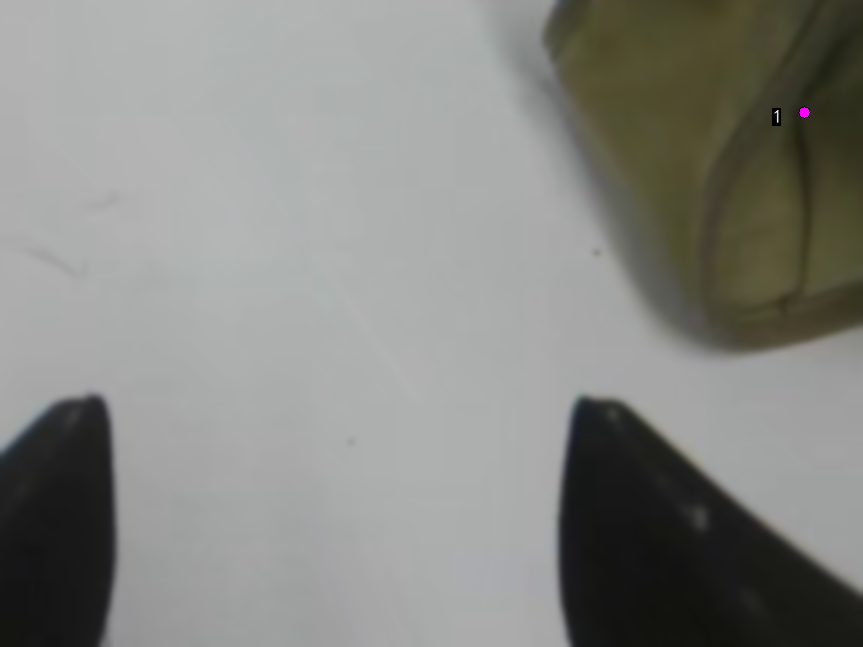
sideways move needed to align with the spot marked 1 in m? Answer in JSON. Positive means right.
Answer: {"right_m": 0.14}
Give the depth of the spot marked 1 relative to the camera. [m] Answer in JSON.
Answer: {"result_m": 0.33}
